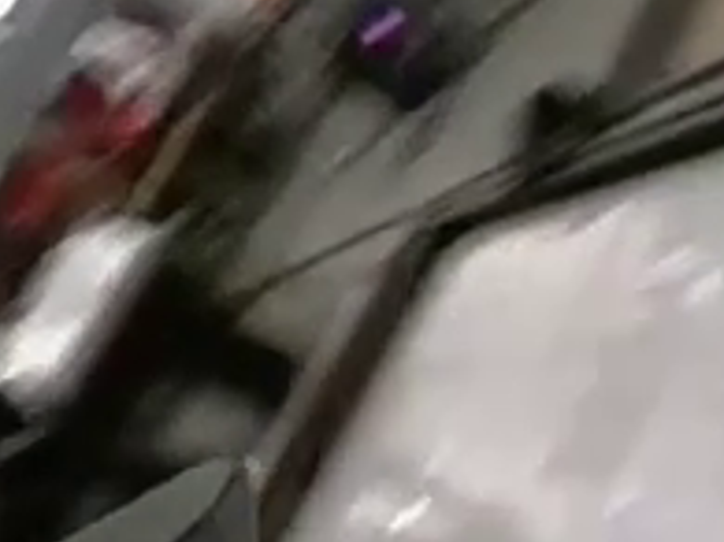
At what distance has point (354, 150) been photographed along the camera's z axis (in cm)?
497.6

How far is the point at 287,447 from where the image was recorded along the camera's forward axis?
893mm

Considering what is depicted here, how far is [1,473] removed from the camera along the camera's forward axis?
0.533 meters

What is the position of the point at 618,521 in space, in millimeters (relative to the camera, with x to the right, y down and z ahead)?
(97, 94, 440)

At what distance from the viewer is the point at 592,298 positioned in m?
0.581

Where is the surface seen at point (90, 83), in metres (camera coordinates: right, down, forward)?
(-0.996, -0.696, 4.654)

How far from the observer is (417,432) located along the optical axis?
701 mm

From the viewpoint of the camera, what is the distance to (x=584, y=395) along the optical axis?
20.83 inches

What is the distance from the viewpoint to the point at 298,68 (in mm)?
4877

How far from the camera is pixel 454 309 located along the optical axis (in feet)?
2.527

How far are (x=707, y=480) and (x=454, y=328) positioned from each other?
13.94 inches

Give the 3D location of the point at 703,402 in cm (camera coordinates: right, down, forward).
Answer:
(12.7, 4.9, 43.4)

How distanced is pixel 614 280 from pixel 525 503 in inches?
4.76

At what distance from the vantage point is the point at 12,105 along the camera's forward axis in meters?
4.599

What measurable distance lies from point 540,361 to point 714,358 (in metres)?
0.158

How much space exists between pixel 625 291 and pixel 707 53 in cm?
284.5

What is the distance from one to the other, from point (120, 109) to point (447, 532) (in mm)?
4303
